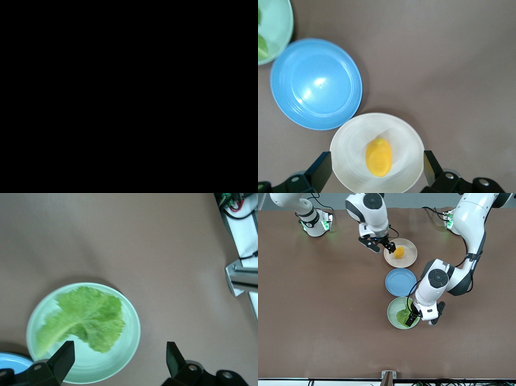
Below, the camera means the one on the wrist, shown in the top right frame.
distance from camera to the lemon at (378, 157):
32.5cm
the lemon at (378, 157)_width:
5.8cm
